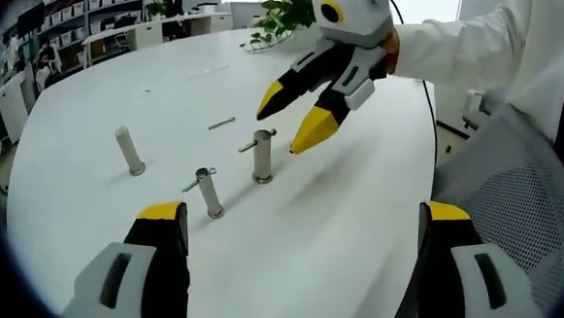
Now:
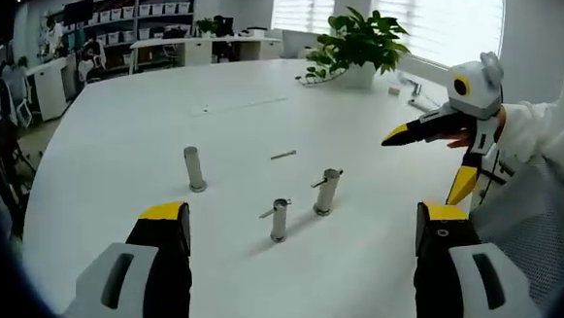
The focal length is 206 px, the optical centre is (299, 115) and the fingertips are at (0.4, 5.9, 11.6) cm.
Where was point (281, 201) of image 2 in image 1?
[202, 171]
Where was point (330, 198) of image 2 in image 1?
[267, 163]
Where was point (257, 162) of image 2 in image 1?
[195, 135]
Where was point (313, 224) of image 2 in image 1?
[253, 193]
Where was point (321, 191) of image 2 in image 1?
[255, 155]
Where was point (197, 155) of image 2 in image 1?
[129, 136]
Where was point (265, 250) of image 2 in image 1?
[202, 229]
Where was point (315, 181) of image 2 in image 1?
[243, 145]
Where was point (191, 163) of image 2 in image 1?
[125, 146]
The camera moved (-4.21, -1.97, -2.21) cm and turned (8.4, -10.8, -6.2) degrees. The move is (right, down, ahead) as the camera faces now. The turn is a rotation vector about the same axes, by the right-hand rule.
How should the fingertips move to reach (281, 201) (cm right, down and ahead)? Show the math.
Match in image 1: (202, 171)
Lens distortion: too large to triangulate
Estimated depth ≈ 18.7 cm
Right of the camera ≈ -1.8 cm
Down from the camera ≈ 8.4 cm
Offset = (right, down, depth) − fingertips = (-1.8, 8.4, 18.7) − (0.4, 5.9, 11.6) = (-2.2, 2.5, 7.1) cm
Between the fingers? no
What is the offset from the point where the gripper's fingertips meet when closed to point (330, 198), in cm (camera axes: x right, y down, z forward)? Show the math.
Match in image 1: (267, 163)
Lens distortion: too large to triangulate
Estimated depth ≈ 24.3 cm
Right of the camera ≈ 3.9 cm
Down from the camera ≈ 10.5 cm
Offset = (right, down, depth) − fingertips = (3.9, 10.5, 24.3) − (0.4, 5.9, 11.6) = (3.5, 4.6, 12.7) cm
Between the fingers? no
